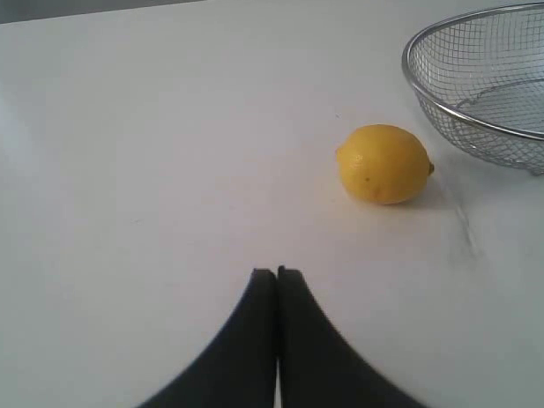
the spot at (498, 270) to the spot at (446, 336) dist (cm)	6.1
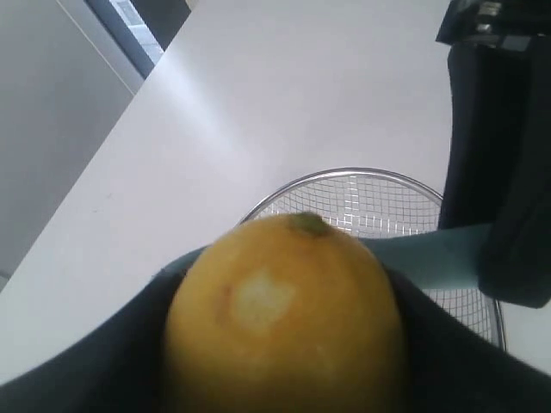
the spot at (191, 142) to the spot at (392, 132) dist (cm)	23.8
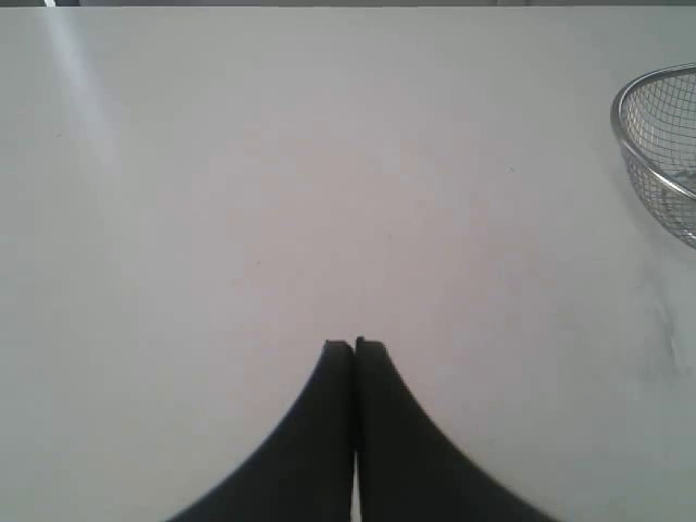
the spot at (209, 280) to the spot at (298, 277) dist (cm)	5.2
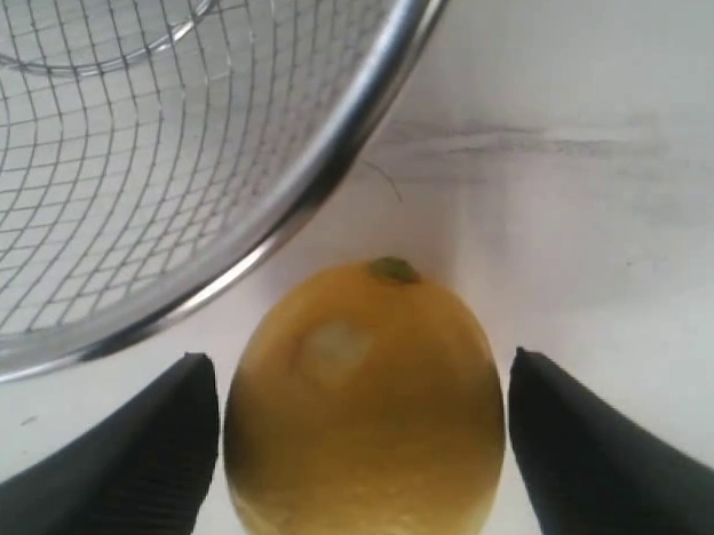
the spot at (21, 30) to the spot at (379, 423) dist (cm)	12.3
